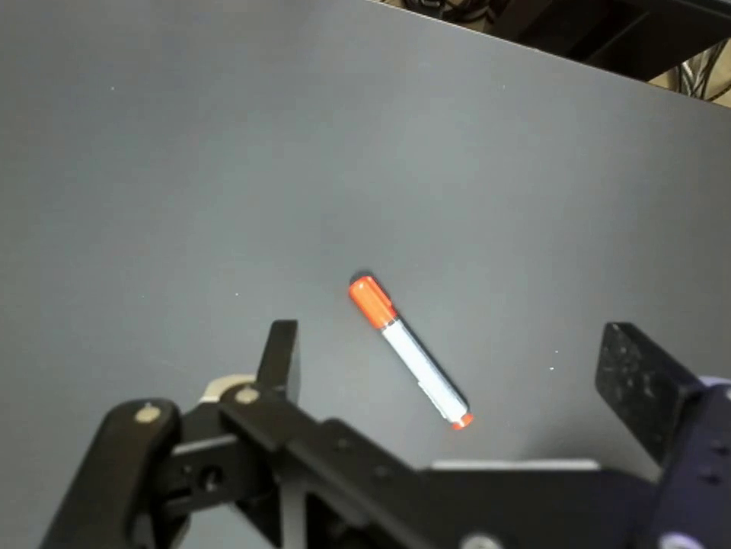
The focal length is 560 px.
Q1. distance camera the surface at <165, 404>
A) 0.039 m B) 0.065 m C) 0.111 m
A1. C) 0.111 m

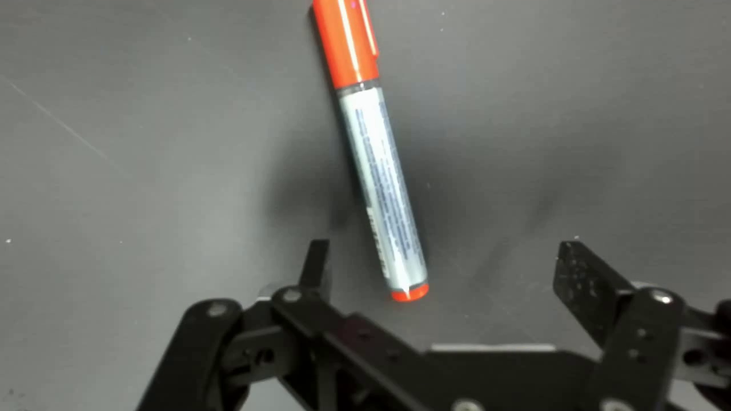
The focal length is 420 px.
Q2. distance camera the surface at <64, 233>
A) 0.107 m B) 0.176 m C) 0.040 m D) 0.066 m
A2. B) 0.176 m

